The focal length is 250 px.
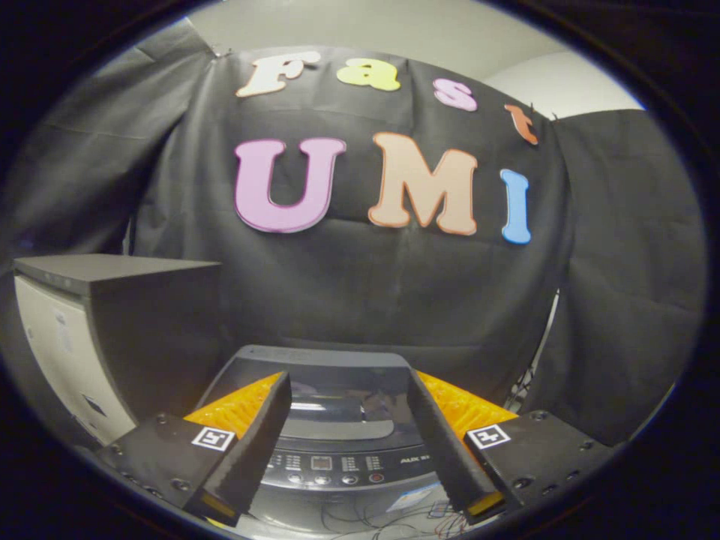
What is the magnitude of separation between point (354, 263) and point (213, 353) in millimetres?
413

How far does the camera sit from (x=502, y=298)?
712 millimetres

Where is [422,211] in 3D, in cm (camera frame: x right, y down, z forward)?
(16.8, -18.0, 62.8)

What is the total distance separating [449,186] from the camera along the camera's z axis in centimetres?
62.9

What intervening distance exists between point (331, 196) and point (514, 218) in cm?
59.4

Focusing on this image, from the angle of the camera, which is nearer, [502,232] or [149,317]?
[149,317]

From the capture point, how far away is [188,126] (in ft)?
1.603

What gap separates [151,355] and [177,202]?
555 millimetres

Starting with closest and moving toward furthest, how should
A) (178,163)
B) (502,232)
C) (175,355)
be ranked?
(175,355) → (178,163) → (502,232)

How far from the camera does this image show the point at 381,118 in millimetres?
586

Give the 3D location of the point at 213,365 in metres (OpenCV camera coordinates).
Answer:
(-0.276, 0.204, 0.369)

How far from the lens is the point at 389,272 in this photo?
25.41 inches

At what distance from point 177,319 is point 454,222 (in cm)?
68.4

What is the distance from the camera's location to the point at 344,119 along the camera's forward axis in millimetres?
572

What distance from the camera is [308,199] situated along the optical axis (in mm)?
590

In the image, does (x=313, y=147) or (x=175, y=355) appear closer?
(x=175, y=355)

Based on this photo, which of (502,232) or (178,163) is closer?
(178,163)

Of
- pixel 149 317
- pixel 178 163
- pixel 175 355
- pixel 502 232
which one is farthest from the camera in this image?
pixel 502 232

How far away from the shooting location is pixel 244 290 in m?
0.598

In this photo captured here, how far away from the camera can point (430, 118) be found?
606 millimetres

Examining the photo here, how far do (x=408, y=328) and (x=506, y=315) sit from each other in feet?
1.211

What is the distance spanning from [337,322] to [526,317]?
0.692 metres

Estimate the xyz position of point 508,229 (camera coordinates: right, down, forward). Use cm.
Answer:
(48.6, -15.8, 68.7)
